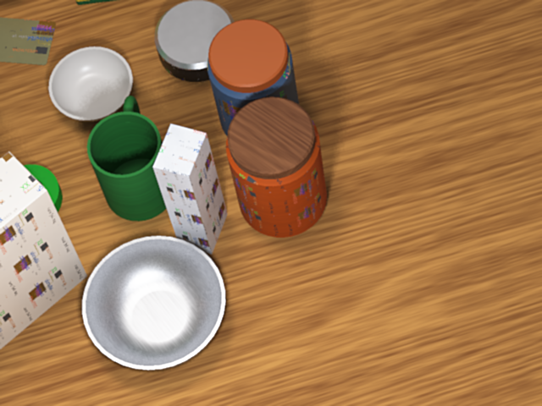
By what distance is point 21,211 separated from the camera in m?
1.47

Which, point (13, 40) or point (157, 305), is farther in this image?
point (13, 40)

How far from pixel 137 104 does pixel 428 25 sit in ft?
1.04

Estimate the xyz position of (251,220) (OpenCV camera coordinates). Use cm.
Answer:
(-1.9, 1.7, 163.7)

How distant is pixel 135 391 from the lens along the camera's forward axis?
1.59 m

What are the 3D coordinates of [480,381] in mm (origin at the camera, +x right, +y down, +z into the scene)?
(196, 167, 1569)

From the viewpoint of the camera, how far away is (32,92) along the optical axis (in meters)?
1.75

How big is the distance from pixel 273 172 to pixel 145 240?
0.548 feet

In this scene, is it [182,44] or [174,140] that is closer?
[174,140]

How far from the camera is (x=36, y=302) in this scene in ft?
5.29

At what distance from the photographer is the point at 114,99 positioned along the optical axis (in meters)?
1.73

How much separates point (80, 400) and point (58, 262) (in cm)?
13.4

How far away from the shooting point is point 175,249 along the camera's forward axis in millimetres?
1625

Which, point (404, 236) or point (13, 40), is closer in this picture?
point (404, 236)

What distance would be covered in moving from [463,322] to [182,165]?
1.036ft

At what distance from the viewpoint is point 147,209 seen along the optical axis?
1654 millimetres

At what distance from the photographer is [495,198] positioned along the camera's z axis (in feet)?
5.41
